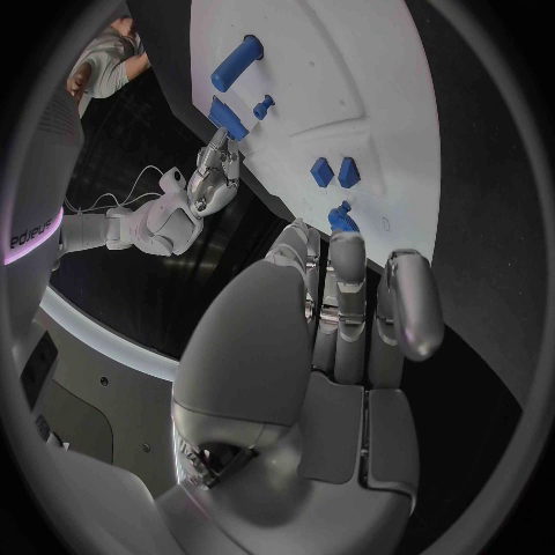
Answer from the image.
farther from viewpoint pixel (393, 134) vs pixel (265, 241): pixel (265, 241)
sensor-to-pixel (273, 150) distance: 22.0 centimetres
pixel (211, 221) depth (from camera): 85.0 centimetres
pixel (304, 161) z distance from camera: 17.7 centimetres
